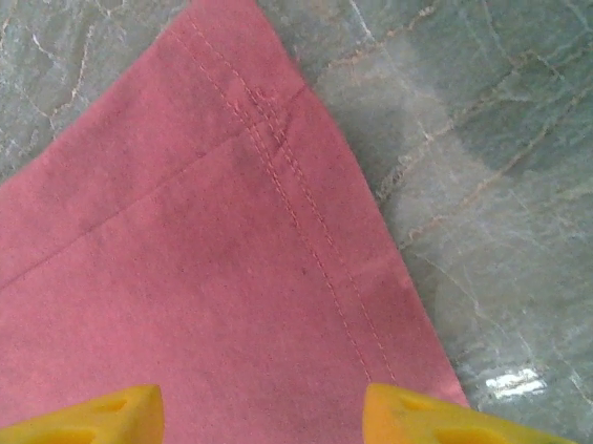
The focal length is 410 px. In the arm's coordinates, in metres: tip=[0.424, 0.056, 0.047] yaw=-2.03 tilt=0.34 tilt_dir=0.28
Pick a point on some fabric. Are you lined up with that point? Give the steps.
Fabric: at (195, 246)
Going straight down, the gripper lands at: (283, 351)
Offset right in the picture ~ -0.025 m
Offset up in the picture ~ 0.031 m
Picture right, in the arm's axes = (cos(yaw), sin(yaw)) = (cos(-2.03), sin(-2.03)) = (-0.443, -0.896)
Picture up, in the arm's axes = (-sin(yaw), cos(yaw)) = (0.896, -0.443)
Move = offset right * picture right + offset up * picture up = -0.025 * (-0.443, -0.896) + 0.031 * (0.896, -0.443) = (0.039, 0.009) m
Goal = tip + move = (0.424, 0.056) + (0.039, 0.009) = (0.463, 0.065) m
Distance to move = sqrt(0.039**2 + 0.009**2) = 0.040 m
Lined up (within 0.02 m)? 0.040 >= 0.02, so no
